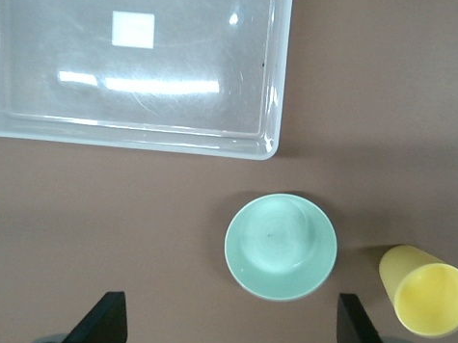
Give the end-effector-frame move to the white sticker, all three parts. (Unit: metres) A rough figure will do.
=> 0.12 metres to the left, 0.20 metres up and 0.26 metres forward.
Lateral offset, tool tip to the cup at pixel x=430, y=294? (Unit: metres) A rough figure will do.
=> 0.21 metres to the right.
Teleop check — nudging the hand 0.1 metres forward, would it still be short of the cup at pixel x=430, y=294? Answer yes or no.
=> Yes.
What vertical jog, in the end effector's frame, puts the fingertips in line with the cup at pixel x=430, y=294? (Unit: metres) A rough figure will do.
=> 0.09 metres down.
